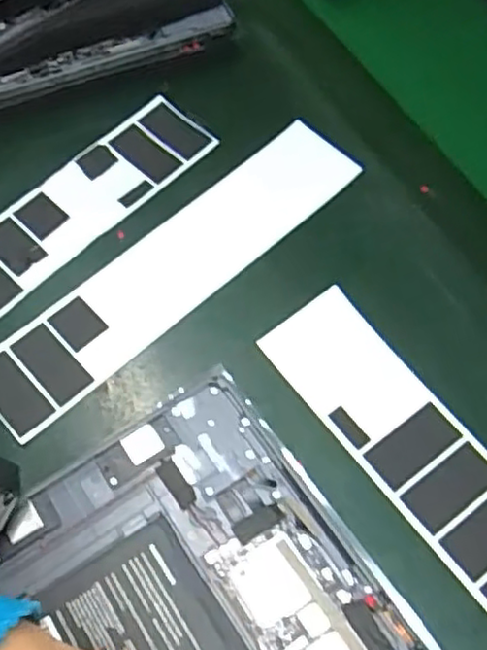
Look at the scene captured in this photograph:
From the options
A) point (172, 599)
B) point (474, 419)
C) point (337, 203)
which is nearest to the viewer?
point (172, 599)

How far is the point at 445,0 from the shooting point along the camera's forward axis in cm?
54.4

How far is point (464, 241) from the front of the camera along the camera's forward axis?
1.404ft

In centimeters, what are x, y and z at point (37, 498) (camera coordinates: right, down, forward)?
(-10.0, 8.4, 31.3)

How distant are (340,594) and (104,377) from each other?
0.542 ft

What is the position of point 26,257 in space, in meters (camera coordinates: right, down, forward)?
(-0.134, -0.041, 0.401)

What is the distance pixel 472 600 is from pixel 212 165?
29.0 centimetres

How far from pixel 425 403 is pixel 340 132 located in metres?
0.186

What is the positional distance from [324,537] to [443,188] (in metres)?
0.235

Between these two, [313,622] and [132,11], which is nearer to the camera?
[313,622]

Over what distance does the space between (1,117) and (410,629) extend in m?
0.382

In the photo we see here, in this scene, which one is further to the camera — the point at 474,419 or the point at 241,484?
the point at 474,419

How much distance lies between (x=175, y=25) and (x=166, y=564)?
1.158 feet

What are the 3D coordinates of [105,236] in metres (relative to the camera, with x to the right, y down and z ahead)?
(-0.087, -0.055, 0.410)

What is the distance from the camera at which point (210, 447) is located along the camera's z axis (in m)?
0.327

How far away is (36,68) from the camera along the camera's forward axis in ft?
1.430

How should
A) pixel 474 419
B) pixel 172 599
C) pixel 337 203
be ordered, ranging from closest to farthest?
pixel 172 599 → pixel 474 419 → pixel 337 203

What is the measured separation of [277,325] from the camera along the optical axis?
38.6 centimetres

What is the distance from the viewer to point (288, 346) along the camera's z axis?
38.0cm

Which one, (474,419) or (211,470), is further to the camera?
(474,419)

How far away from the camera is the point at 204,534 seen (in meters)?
0.311

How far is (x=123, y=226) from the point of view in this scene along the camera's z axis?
41.4 centimetres

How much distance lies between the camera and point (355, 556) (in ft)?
1.016
